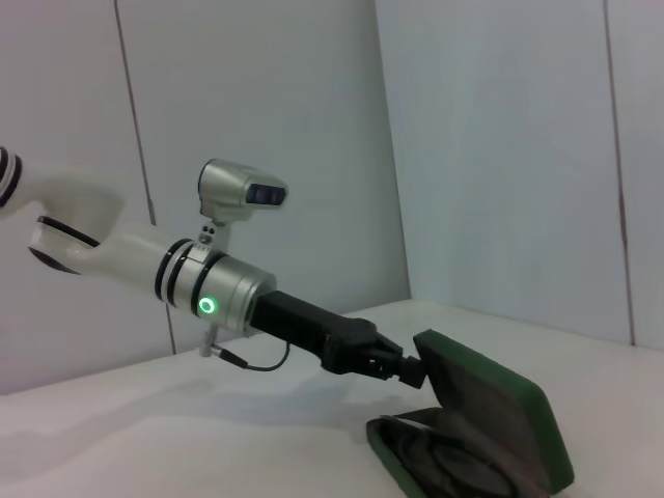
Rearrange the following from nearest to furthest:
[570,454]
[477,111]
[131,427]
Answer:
[570,454]
[131,427]
[477,111]

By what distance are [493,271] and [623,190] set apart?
0.243m

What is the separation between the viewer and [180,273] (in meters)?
0.523

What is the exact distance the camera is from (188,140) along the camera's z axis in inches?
34.63

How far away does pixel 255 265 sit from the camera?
0.948 m

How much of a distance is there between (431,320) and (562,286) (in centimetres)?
20.9

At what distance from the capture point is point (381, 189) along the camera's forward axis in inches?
41.23

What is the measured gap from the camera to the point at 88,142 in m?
0.817

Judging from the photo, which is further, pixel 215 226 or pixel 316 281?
pixel 316 281

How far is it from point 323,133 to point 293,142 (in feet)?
0.179

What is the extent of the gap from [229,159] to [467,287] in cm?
39.5

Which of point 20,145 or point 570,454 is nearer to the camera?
point 570,454

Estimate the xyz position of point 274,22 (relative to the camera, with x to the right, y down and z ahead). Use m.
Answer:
(-0.095, -0.335, 0.927)

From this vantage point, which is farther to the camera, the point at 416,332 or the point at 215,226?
the point at 416,332

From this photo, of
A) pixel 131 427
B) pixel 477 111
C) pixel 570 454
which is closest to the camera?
pixel 570 454

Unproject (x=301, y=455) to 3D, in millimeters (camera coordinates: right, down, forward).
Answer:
(-32, 173, 532)

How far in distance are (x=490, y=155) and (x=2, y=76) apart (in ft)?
2.011

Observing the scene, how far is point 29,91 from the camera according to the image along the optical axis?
0.779 metres

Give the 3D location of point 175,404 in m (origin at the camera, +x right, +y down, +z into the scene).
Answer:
(-0.179, 0.168, 0.692)

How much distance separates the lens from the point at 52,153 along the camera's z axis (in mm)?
798

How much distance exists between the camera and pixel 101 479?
1.741 ft

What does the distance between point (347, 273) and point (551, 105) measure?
0.435 meters

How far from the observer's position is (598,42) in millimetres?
651
